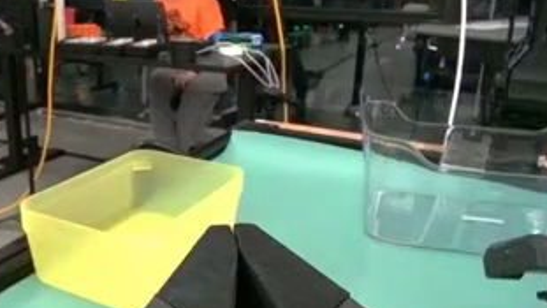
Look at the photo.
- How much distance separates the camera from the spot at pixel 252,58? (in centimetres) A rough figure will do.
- 224 centimetres
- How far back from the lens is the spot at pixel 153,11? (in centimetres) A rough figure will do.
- 232 centimetres
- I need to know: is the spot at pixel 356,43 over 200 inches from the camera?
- No
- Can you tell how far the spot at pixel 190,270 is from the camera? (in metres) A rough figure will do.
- 0.08 metres
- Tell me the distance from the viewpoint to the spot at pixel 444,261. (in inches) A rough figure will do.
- 21 inches
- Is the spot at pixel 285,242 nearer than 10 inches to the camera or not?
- No
